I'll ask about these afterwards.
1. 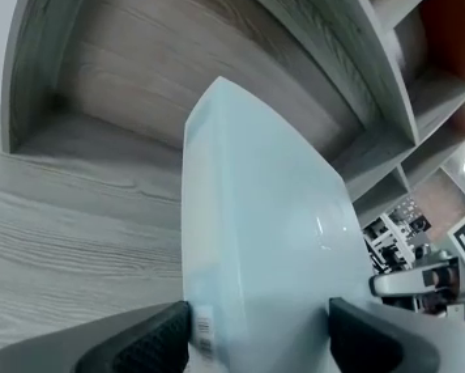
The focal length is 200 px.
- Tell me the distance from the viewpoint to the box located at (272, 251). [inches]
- around 3.1 inches
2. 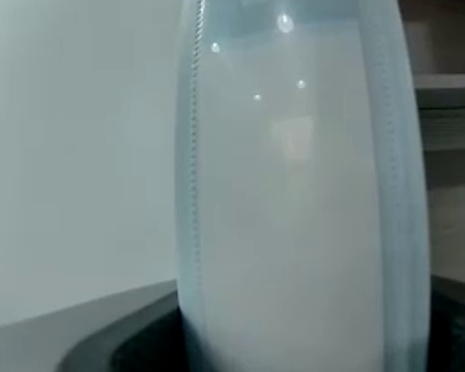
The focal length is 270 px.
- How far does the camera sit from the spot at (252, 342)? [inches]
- around 3.1 inches
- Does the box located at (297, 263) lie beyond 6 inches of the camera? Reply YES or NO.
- NO
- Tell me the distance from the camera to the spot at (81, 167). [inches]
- around 17.9 inches
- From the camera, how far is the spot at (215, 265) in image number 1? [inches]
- around 2.8 inches
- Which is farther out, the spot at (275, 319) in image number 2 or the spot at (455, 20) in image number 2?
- the spot at (455, 20) in image number 2
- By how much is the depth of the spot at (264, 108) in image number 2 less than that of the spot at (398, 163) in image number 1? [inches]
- 11.6 inches
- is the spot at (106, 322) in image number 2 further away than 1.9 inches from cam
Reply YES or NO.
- YES
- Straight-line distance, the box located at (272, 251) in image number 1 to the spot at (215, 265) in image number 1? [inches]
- around 1.0 inches
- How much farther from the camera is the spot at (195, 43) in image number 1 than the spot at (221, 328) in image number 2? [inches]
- 7.2 inches
